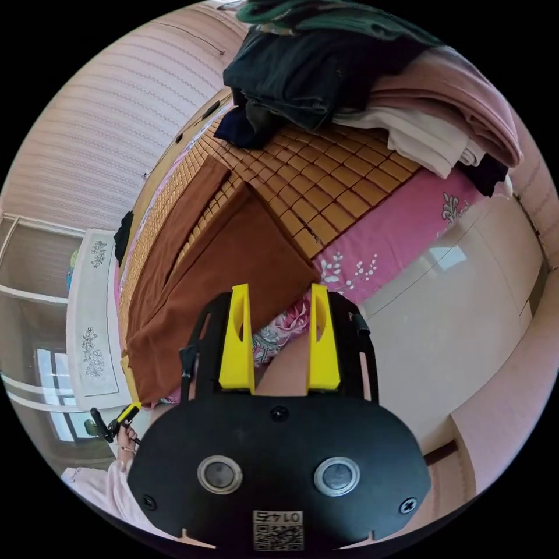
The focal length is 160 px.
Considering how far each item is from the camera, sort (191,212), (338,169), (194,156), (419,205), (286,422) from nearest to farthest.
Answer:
(286,422), (419,205), (338,169), (191,212), (194,156)

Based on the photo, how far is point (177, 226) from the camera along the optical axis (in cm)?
42.3

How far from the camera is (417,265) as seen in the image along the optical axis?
543 mm

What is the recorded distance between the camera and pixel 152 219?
628mm

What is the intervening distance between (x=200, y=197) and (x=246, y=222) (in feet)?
0.78

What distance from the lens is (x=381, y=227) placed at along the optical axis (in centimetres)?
16.5

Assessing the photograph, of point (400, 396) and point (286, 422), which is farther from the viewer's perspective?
point (400, 396)

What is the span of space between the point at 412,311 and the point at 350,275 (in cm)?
58.6

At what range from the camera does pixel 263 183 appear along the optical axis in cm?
25.7

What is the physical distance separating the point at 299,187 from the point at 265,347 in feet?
0.82

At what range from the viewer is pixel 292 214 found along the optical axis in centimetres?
22.0

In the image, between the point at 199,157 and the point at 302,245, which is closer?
the point at 302,245

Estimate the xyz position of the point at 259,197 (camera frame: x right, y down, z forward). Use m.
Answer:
(-0.037, -0.149, 0.250)

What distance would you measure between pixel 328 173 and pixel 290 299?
0.19 meters

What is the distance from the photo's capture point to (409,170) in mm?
136

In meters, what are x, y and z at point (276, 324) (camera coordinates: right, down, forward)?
(-0.008, 0.054, 0.227)

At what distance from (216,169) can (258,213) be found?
268 millimetres

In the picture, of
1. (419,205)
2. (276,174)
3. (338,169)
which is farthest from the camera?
(276,174)

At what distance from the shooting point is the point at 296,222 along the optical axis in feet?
0.71

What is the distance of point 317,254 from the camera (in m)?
0.20

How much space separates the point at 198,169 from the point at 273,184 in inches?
15.82

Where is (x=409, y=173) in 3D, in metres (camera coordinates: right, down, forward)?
(0.159, -0.139, 0.136)

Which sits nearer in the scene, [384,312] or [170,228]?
[170,228]
